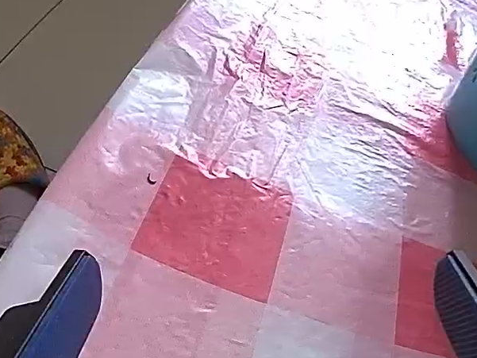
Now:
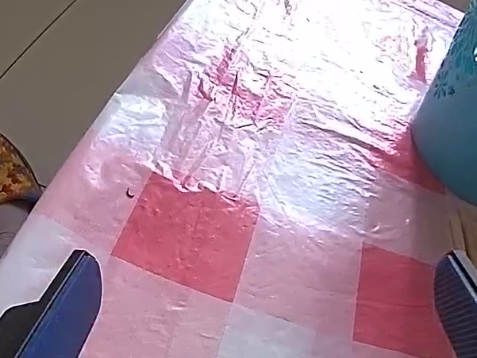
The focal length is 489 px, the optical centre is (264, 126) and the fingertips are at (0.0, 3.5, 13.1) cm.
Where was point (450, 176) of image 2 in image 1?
out of view
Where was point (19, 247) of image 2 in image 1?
[26, 238]
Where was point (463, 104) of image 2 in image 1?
out of view
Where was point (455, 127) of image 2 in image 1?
out of view
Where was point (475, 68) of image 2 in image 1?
out of view
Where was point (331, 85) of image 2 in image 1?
[362, 66]
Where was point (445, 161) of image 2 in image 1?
out of view
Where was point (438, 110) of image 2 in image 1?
[476, 96]
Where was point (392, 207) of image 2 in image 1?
[430, 198]
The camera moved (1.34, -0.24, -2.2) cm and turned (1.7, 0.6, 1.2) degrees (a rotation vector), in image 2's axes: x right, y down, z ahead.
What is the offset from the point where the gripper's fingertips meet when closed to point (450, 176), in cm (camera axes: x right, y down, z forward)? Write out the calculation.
Match in image 1: out of view, so can't triangulate
Depth: about 28.8 cm
Right of the camera: about 11.6 cm
Down from the camera: about 3.1 cm
From the fingertips = (right, down, depth) - fingertips = (11.6, 3.1, 28.8) - (0.0, 3.5, 13.1) = (11.6, -0.4, 15.7) cm
Between the fingers? no
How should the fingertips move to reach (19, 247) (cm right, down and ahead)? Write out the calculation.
Match in image 1: (26, 238)
Lens distortion: too large to triangulate
Depth: about 17.3 cm
Right of the camera: about -9.8 cm
Down from the camera: about 4.8 cm
From the fingertips = (right, down, depth) - fingertips = (-9.8, 4.8, 17.3) - (0.0, 3.5, 13.1) = (-9.8, 1.3, 4.2) cm
Between the fingers? no
